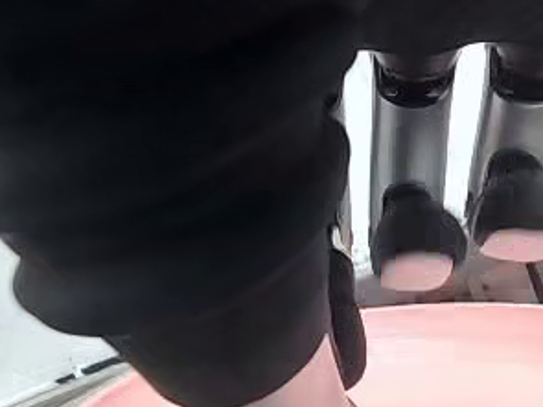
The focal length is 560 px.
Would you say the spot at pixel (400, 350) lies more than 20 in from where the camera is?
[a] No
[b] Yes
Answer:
a
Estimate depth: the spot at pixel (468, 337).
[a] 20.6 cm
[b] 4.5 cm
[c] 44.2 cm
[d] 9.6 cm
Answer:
a
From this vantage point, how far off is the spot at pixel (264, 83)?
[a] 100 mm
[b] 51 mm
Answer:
b
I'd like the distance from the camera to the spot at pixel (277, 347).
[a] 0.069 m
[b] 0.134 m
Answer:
a
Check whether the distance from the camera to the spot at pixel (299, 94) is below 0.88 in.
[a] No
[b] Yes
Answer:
a
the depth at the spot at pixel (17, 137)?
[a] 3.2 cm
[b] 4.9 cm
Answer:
b
